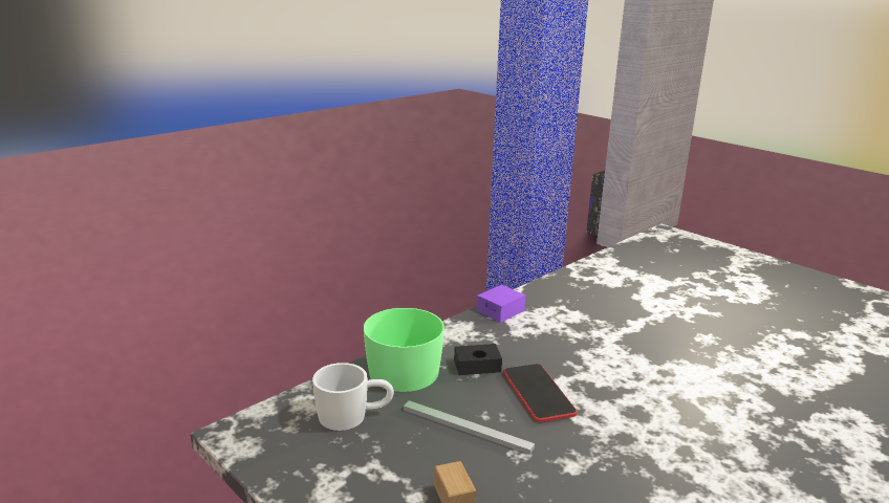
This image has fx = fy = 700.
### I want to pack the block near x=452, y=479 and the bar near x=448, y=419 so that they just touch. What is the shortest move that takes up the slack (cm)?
about 9.6 centimetres

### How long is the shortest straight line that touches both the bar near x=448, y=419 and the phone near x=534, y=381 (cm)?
about 5.8 centimetres

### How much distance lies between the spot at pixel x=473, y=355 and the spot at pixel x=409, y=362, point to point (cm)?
about 13.9 centimetres

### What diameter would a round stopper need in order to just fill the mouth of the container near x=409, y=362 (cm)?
about 12.6 centimetres

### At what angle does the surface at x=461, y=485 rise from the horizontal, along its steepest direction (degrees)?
about 0 deg

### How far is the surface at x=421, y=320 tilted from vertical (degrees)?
about 3 deg

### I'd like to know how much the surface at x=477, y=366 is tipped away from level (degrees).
about 90 deg

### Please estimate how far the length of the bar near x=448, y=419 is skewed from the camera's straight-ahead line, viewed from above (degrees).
about 62 deg

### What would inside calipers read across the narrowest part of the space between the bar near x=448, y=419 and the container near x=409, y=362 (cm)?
about 3.5 centimetres

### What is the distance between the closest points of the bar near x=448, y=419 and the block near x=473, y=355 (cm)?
about 11.2 centimetres

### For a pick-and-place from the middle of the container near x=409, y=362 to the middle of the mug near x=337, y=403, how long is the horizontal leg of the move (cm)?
about 15.2 centimetres

